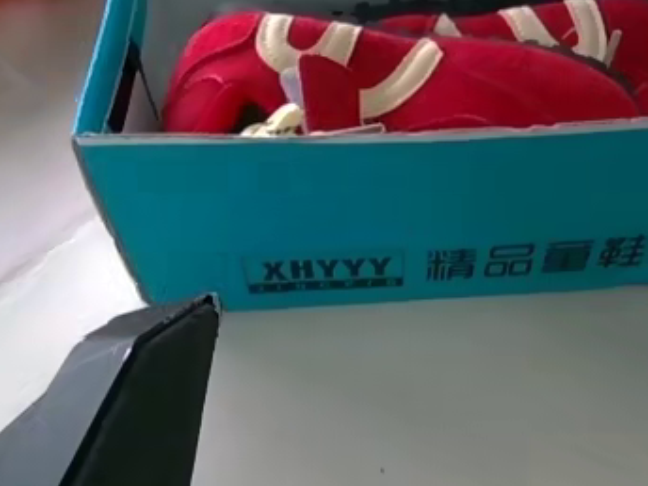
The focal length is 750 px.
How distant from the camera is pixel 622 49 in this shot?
10.25 inches

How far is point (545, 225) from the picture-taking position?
8.99 inches

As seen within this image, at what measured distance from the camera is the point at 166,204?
0.716 feet

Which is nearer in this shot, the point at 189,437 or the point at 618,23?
the point at 189,437

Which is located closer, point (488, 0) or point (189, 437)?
point (189, 437)

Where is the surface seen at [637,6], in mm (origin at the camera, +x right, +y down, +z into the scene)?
(112, -85, 261)

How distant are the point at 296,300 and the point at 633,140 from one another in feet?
0.398

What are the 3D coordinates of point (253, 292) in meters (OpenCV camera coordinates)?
(-0.023, 0.017, 0.254)

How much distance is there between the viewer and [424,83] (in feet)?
0.783

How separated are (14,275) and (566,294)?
207 millimetres

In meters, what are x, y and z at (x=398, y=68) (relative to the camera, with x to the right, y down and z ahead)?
(0.024, -0.055, 0.241)

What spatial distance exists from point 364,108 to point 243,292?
7.3 cm

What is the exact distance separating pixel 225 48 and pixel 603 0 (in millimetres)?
134

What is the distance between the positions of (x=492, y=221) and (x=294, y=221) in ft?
0.198

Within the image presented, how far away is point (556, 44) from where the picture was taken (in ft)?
0.828

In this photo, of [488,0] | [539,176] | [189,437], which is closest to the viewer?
[189,437]

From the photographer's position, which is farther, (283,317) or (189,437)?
(283,317)

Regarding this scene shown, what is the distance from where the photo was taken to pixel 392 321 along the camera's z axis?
0.264 metres

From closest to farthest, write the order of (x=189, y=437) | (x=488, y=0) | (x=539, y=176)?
(x=189, y=437), (x=539, y=176), (x=488, y=0)

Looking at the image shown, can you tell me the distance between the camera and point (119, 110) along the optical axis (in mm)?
239

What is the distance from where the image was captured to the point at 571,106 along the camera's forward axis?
23.6cm

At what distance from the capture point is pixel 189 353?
3.68 inches

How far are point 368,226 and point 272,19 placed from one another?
0.246 ft
